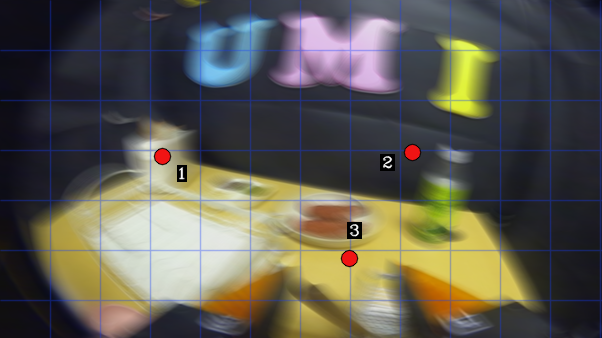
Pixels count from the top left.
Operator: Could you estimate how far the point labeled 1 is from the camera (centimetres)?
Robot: About 52.7 centimetres.
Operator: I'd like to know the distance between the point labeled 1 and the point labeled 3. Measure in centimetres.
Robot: About 54.7 centimetres.
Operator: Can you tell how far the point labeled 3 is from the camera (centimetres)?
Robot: About 34.9 centimetres.
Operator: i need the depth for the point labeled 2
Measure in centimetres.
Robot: About 62.0 centimetres.
